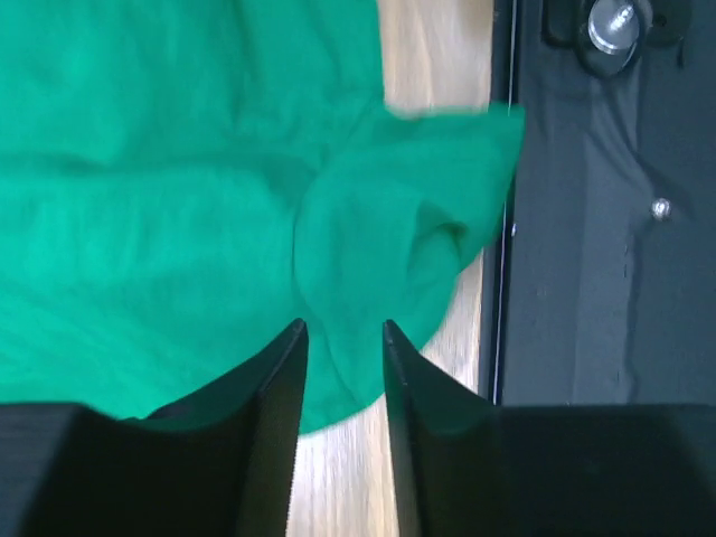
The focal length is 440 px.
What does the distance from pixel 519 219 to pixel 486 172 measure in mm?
33

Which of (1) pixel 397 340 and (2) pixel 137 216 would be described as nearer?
(1) pixel 397 340

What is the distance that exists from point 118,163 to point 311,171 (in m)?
0.105

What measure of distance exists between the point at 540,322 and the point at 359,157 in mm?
132

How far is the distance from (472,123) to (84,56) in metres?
0.207

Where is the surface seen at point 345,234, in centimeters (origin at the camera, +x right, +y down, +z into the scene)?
(-0.8, -2.0, 22.6)

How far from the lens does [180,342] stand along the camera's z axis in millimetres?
233

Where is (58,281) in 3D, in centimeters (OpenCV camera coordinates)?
(-16.4, 0.4, 23.5)

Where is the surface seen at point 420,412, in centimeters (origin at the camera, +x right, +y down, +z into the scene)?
(1.0, 2.3, 7.2)

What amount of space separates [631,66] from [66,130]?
0.300 meters

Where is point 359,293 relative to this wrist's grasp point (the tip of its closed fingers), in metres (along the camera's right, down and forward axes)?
(0.006, -0.008, 0.080)

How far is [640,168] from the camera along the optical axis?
0.229 meters

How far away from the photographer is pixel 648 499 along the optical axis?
2.9 centimetres

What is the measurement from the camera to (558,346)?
0.238 meters

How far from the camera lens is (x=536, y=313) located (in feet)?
0.780

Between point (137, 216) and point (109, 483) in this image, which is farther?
point (137, 216)

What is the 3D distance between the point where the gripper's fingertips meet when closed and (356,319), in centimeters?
8.3

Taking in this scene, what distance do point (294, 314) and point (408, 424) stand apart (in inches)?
6.27

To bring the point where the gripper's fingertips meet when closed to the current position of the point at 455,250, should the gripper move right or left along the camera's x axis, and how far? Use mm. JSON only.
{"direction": "right", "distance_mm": 56}

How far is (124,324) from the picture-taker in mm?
228

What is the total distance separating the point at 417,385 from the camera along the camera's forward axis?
8.9 cm

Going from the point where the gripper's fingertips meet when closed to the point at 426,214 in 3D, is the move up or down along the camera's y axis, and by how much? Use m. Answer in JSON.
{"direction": "up", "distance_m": 0.049}

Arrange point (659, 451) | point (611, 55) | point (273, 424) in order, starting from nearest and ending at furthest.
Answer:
1. point (659, 451)
2. point (273, 424)
3. point (611, 55)

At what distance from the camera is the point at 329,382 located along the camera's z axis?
23.8 cm

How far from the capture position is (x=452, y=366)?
24.2 cm

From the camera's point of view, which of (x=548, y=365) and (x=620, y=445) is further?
(x=548, y=365)

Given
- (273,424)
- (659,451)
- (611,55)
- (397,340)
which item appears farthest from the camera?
(611,55)
